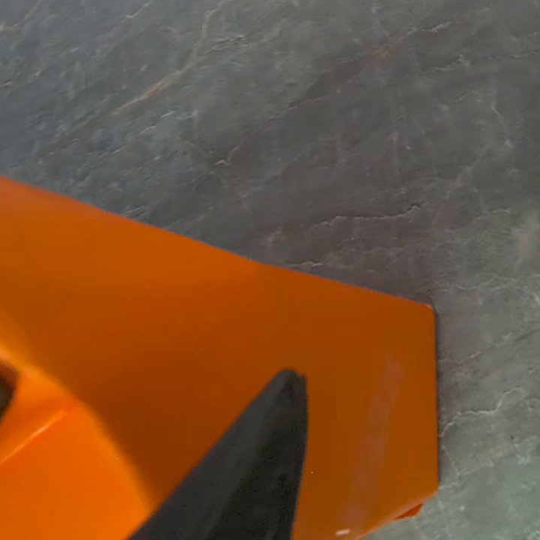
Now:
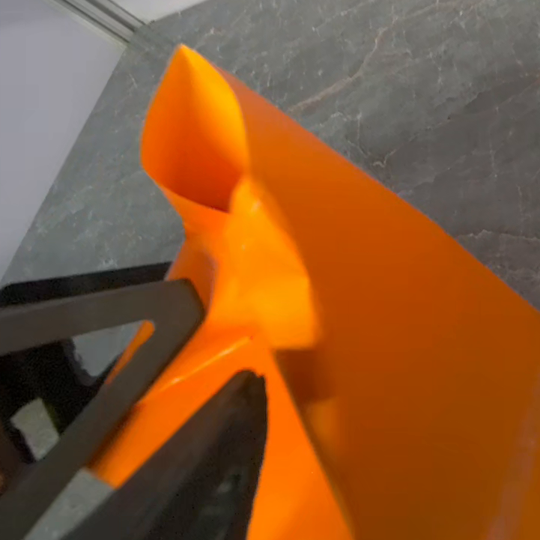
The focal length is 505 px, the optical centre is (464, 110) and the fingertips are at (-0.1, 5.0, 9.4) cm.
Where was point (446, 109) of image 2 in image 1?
[287, 96]
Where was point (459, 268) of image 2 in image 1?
[282, 289]
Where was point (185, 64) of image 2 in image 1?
out of view
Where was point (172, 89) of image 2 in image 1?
out of view
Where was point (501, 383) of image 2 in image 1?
[348, 381]
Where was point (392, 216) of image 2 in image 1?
[188, 263]
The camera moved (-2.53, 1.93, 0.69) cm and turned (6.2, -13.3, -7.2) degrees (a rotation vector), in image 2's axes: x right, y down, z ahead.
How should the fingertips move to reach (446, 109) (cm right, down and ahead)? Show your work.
Same point in image 1: (287, 96)
Lens distortion: small
Without the rotation = (287, 96) rotated by (-6.2, 13.3, 7.2) degrees = (410, 136)
Disparity in x = 410 − 446 = -36 px
Pixels from centre = 410 − 464 = -54 px
Depth = (focal length × move right − pixels from centre × move ahead) / disparity = (505 × (-2.53) − (-54) × 0.69) / (-36) = (-1277.65 − (-37.26)) / (-36) = -1240.39 / (-36) = 34.5 cm
Right of the camera = (x − centre x) × depth / focal length = (446 − 464) × 34.5 / 505 = -1.2 cm
Down from the camera = (y − centre y) × depth / focal length = (109 − 110) × 34.5 / 505 = -0.1 cm
Offset = (right, down, depth) − fingertips = (-1.2, -0.1, 34.5) − (-0.1, 5.0, 9.4) = (-1.1, -5.1, 25.1) cm
If I closed now, would that point be between the fingertips? no
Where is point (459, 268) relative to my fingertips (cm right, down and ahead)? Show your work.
Same point in image 1: (282, 289)
Lens distortion: small
Without the rotation = (282, 289) rotated by (-6.2, 13.3, 7.2) degrees = (378, 323)
Disparity in x = 378 − 459 = -81 px
Pixels from centre = 378 − 464 = -86 px
Depth = (focal length × move right − pixels from centre × move ahead) / disparity = (505 × (-2.53) − (-86) × 0.69) / (-81) = (-1277.65 − (-59.34)) / (-81) = -1218.31 / (-81) = 15.0 cm
Right of the camera ≈ -0.2 cm
Down from the camera ≈ 4.4 cm
Offset = (right, down, depth) − fingertips = (-0.2, 4.4, 15.0) − (-0.1, 5.0, 9.4) = (-0.1, -0.6, 5.6) cm
If I closed now, would that point be between the fingertips? no
